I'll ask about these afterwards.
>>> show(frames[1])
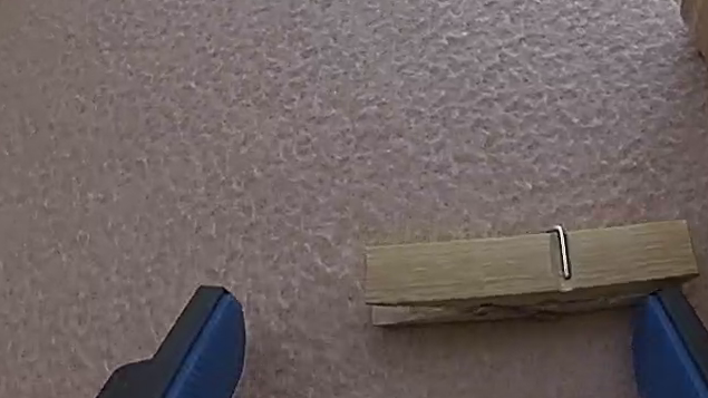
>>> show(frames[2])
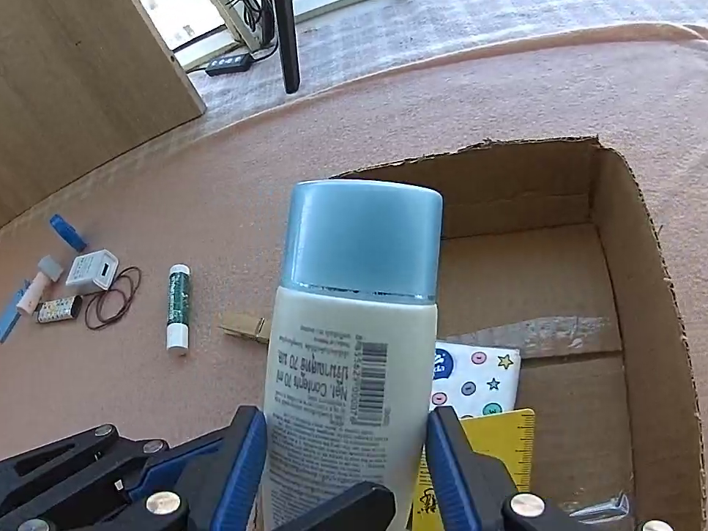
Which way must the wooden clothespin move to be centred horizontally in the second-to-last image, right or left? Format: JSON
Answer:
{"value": "left"}
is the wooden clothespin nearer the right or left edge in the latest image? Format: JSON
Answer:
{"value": "left"}
